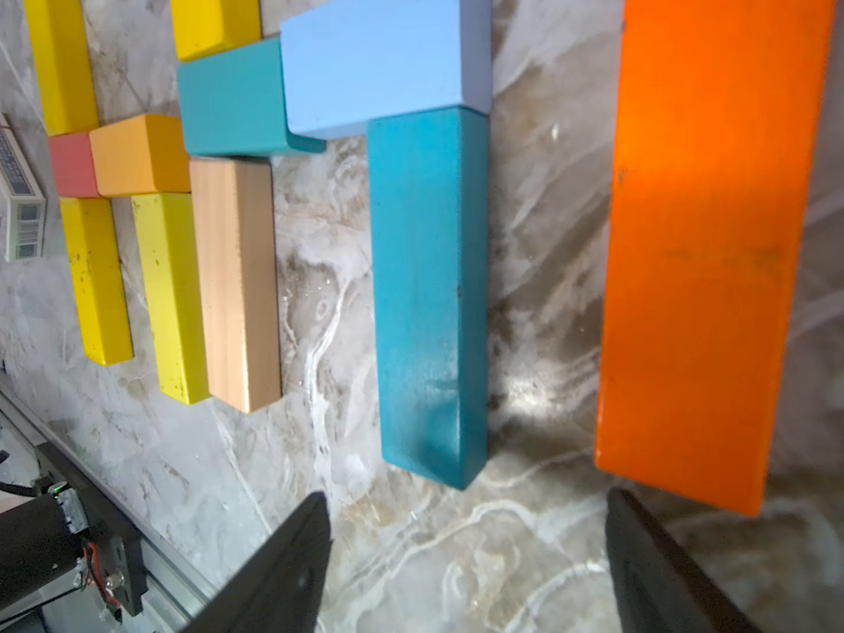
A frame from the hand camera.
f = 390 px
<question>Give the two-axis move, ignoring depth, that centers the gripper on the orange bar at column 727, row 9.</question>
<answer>right by 3.9 centimetres and up by 9.7 centimetres</answer>
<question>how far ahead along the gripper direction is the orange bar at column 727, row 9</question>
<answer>1.0 centimetres</answer>
